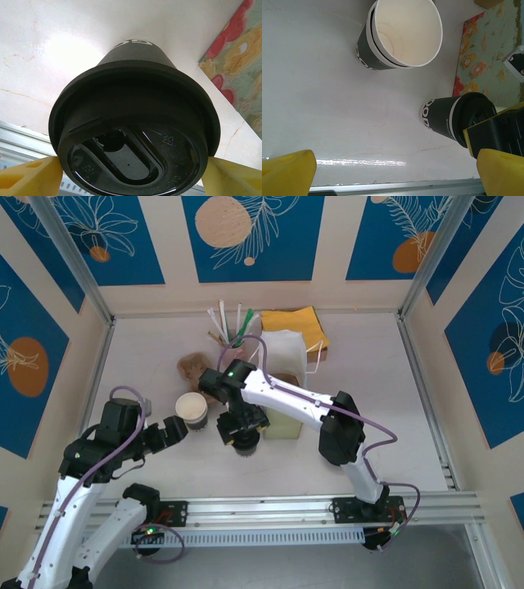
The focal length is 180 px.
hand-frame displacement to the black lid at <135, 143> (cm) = right by 0.1, up by 2.4, back by 1.1
